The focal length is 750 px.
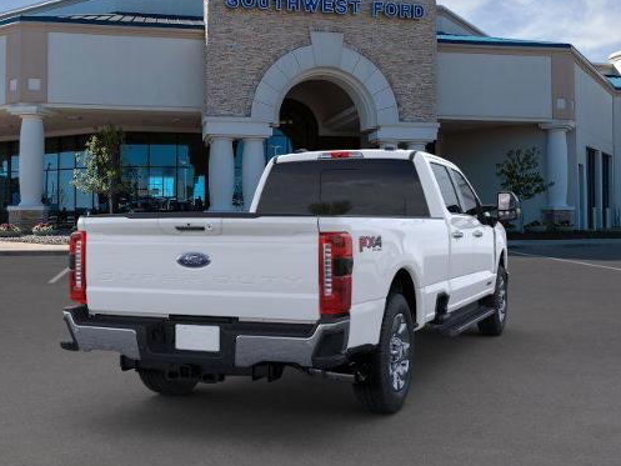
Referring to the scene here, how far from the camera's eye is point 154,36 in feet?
95.2

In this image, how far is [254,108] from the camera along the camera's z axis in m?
28.2

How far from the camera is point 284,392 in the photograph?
6.12 m

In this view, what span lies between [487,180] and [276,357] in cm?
3224

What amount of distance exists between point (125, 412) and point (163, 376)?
0.48m

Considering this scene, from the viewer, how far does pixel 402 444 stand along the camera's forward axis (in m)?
4.78

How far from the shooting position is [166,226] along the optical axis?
5.01m

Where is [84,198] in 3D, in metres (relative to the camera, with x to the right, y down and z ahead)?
(-10.68, -1.65, 35.37)

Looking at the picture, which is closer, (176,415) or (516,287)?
(176,415)

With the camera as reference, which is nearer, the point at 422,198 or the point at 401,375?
the point at 401,375

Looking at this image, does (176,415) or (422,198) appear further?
(422,198)

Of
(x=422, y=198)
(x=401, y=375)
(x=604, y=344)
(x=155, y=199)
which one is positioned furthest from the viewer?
(x=155, y=199)

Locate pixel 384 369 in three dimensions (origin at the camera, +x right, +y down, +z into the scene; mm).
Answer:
(518, 958, 5307)

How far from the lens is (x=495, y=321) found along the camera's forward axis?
8733mm

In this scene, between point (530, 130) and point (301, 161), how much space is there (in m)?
28.4

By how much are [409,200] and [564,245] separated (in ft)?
68.2

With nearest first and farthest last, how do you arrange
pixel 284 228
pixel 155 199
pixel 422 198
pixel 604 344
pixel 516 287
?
pixel 284 228, pixel 422 198, pixel 604 344, pixel 516 287, pixel 155 199

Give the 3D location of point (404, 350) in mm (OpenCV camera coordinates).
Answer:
(714, 895, 5754)

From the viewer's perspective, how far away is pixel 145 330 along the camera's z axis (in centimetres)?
507

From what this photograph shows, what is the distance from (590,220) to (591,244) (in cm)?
1220

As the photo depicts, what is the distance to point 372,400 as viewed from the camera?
537 centimetres

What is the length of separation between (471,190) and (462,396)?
308 cm

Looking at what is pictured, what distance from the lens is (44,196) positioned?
3637 centimetres
